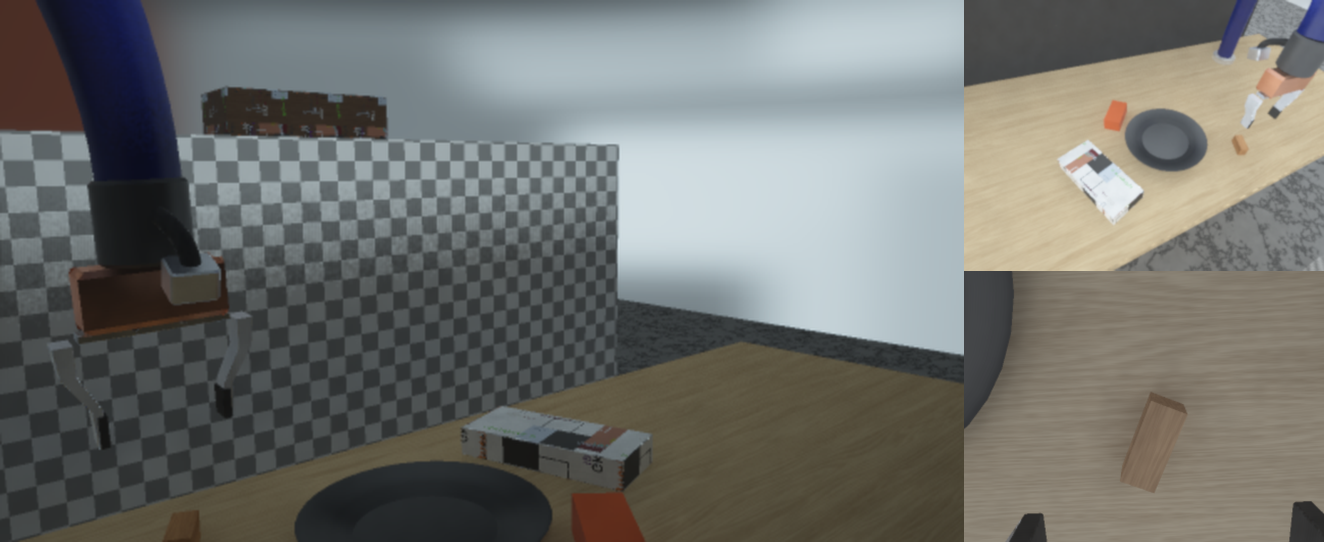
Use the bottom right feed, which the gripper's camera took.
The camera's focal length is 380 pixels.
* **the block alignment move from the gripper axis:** left 0.0 in; up 0.4 in
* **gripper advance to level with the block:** 3.2 in
